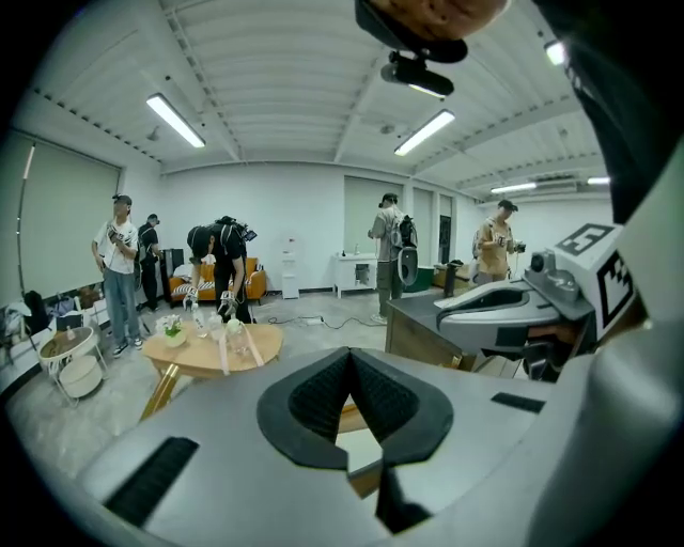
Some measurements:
Is the distance from the camera to the round wooden side table at (215, 347) greater than the distance to pixel (491, 324)? (yes/no) yes
